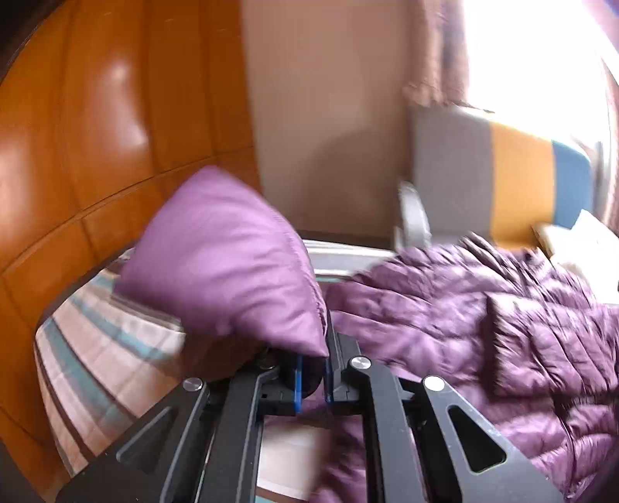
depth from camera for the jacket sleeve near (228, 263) approximately 71 millimeters
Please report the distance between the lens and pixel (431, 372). approximately 155 millimeters
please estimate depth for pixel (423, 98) approximately 819 millimeters
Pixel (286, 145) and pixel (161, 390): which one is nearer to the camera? pixel (161, 390)
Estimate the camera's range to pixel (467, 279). approximately 238 millimeters
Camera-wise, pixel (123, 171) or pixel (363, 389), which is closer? pixel (363, 389)
